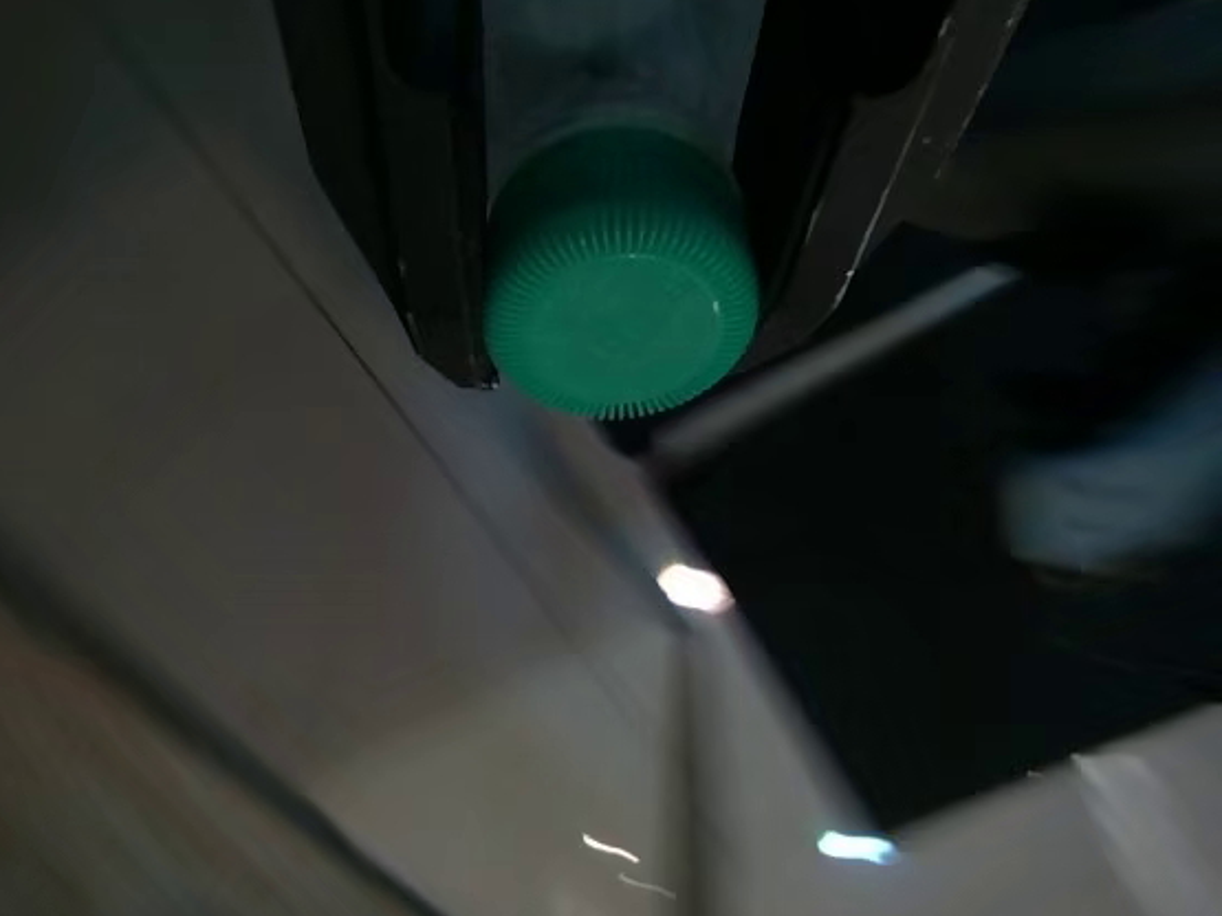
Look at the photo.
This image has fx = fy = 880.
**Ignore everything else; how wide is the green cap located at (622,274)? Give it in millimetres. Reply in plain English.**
The real-world width of the green cap located at (622,274) is close to 24 millimetres.

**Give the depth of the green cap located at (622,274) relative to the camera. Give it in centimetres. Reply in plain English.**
Relative to the camera, the green cap located at (622,274) sits at a depth of 7.4 centimetres.

